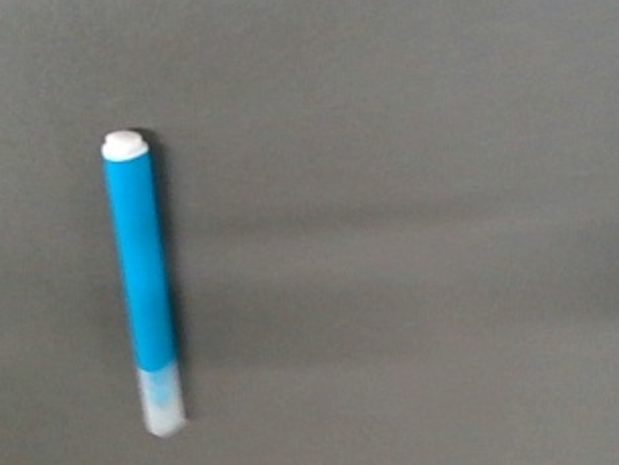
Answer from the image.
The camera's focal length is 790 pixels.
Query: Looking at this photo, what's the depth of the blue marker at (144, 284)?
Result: 28.4 cm
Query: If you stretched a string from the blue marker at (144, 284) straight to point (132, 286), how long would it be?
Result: 0.5 cm
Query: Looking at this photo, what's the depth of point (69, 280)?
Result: 30.3 cm
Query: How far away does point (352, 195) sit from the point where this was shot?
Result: 26.7 cm
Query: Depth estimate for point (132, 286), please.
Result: 28.5 cm
